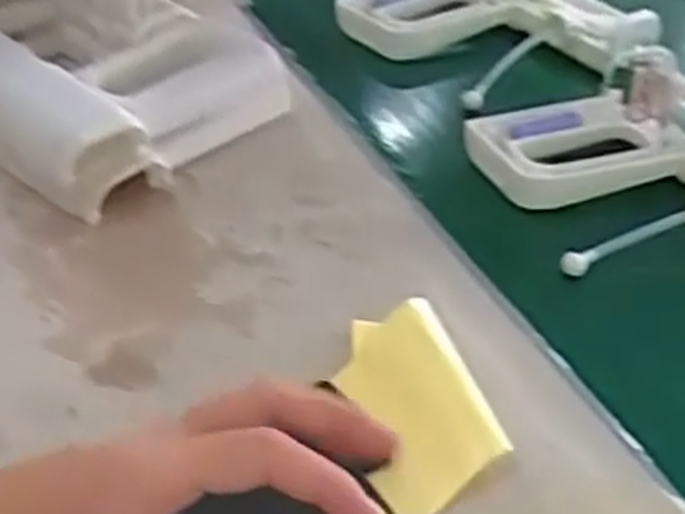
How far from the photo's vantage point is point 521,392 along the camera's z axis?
1.711 feet

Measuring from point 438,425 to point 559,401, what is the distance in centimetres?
8.0

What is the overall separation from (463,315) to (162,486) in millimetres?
283

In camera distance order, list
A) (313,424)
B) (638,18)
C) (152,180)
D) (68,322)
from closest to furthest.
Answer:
(313,424) → (68,322) → (152,180) → (638,18)

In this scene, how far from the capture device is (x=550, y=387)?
0.521 meters

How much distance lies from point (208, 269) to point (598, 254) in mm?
242

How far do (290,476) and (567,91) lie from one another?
0.511 metres

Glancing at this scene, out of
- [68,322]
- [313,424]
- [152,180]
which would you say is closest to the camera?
[313,424]

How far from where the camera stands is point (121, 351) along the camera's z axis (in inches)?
22.12

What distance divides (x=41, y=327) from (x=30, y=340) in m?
0.023

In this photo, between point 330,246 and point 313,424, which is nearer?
point 313,424

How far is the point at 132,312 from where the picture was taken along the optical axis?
589mm

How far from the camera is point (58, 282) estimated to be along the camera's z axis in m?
0.608

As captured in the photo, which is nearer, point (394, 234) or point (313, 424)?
point (313, 424)

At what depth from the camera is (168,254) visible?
0.619 metres

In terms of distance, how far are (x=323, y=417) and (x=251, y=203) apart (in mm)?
333

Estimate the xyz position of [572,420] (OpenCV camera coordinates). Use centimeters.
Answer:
(11.8, 8.4, 50.7)

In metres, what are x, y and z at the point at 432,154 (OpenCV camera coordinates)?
(0.067, -0.076, 0.739)

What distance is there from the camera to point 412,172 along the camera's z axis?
2.364ft

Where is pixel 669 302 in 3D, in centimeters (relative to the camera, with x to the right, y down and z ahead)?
(20.9, 2.9, 63.1)

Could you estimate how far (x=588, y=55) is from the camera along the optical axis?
820mm

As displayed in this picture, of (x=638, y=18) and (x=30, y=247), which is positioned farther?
(x=638, y=18)

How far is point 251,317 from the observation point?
578mm
